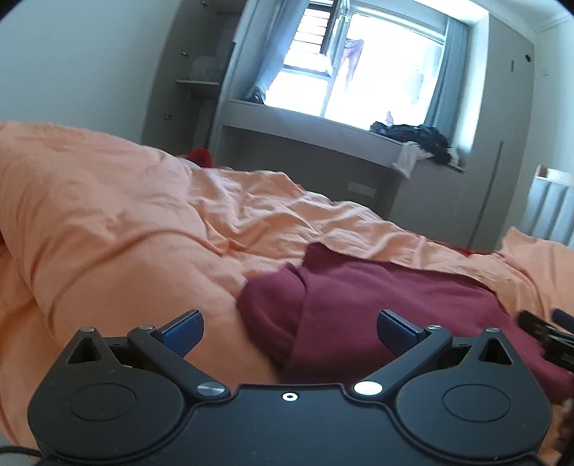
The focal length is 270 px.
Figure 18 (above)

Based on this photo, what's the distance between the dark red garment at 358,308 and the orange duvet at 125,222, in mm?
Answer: Roughly 266 mm.
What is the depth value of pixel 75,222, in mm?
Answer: About 216 mm from the camera.
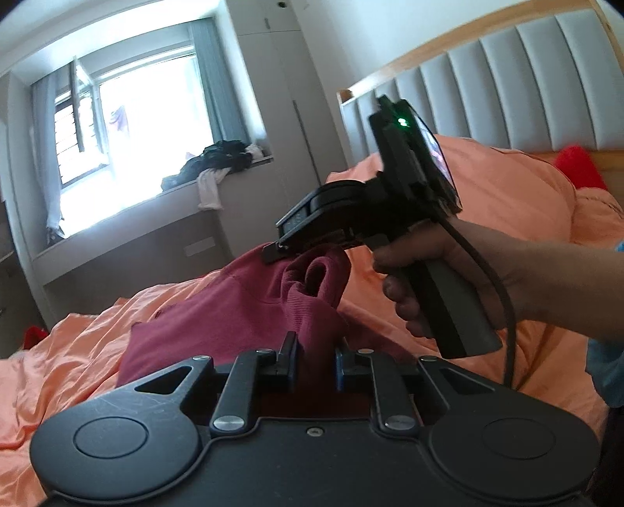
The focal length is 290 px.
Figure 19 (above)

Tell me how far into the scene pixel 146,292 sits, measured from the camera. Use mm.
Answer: It's 691 mm away.
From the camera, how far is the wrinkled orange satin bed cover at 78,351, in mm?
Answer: Close to 446 mm.
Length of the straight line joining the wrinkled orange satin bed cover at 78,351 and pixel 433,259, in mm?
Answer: I'd say 665 mm.
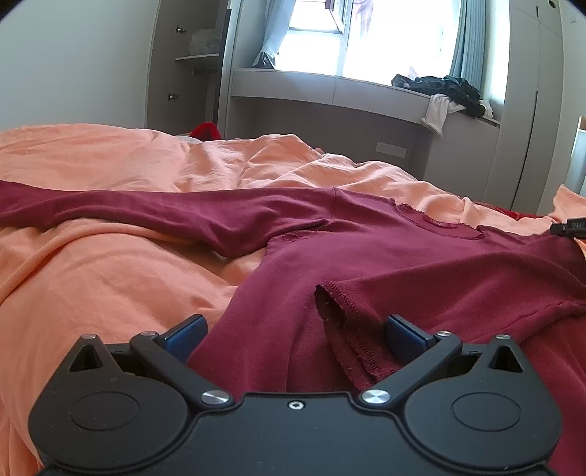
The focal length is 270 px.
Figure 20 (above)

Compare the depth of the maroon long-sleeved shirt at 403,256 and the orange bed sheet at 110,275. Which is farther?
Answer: It's the maroon long-sleeved shirt.
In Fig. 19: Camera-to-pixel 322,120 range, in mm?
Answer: Close to 1931 mm.
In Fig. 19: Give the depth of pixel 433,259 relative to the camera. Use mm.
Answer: Pixel 433,259 sits about 187 mm away.
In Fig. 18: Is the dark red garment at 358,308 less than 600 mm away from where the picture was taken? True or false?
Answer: True.
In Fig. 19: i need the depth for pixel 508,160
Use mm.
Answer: 440 mm, roughly.
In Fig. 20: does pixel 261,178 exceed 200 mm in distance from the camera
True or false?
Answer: True.
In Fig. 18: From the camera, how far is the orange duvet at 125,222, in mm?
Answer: The camera is 266 mm from the orange duvet at 125,222.
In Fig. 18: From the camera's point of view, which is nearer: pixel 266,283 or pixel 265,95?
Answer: Pixel 266,283 is closer.
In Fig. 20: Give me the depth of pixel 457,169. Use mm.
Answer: About 1495 mm from the camera.
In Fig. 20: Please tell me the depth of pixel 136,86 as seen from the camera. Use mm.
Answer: Looks like 1309 mm.
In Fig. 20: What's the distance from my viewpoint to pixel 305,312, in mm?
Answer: About 150 mm from the camera.
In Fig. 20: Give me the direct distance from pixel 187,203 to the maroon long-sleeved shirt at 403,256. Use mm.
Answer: I get 254 mm.
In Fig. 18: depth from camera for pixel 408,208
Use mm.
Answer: I'd estimate 1780 mm.
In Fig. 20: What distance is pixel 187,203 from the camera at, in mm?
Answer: Depth: 308 mm.
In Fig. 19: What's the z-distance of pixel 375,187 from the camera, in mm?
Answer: Estimated at 184 mm.
